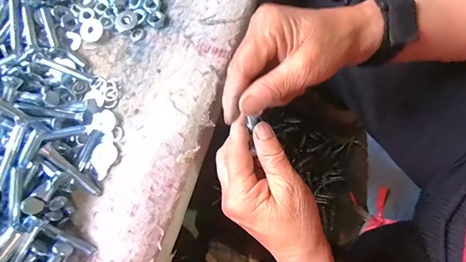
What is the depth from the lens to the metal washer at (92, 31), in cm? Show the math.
Opposite edges: (91, 17), (91, 42)
Physical size across the line of sight ≈ 2.5 cm
Size in the image = 42 − 17 = 25 px
Focal length ≈ 300 px
Distance from the camera = focal length × physical size / size in the image = 300 × 2.5 / 25 = 30.0 cm
